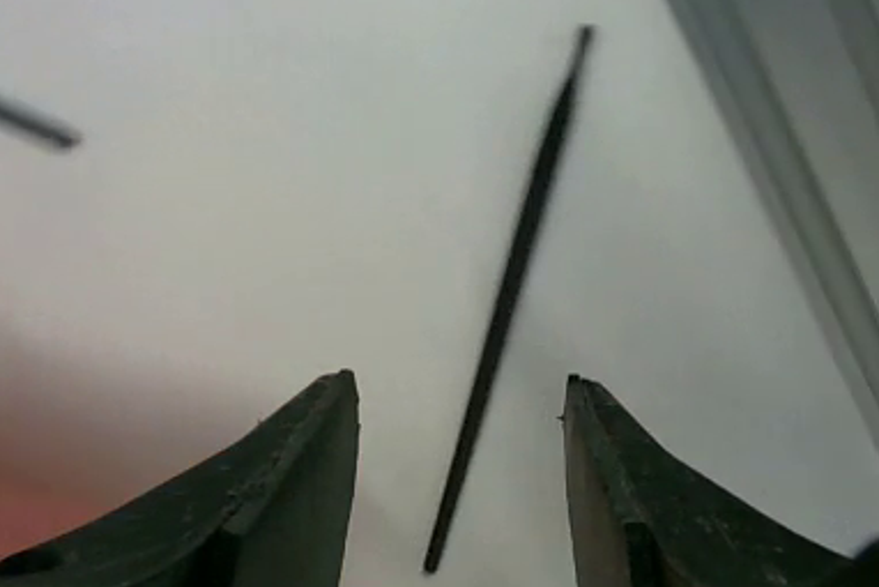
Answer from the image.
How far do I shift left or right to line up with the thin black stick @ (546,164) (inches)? Right by 0.7 inches
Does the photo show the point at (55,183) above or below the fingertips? Above
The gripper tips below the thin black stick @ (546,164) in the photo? Yes
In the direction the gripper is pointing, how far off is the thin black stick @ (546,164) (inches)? Approximately 3.3 inches
